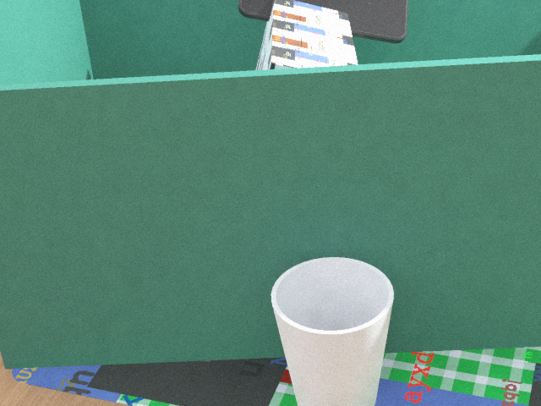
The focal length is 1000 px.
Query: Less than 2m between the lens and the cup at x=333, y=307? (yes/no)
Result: yes
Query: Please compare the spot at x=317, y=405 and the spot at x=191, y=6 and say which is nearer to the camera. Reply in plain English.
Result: Of the spot at x=191, y=6 and the spot at x=317, y=405, the one nearer the lens is the spot at x=317, y=405.
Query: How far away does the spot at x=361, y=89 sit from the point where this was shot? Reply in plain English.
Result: Looking through the camera, the spot at x=361, y=89 is about 0.591m away.
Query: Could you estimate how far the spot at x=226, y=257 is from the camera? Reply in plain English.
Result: The distance between the camera and the spot at x=226, y=257 comes out to 0.660m.
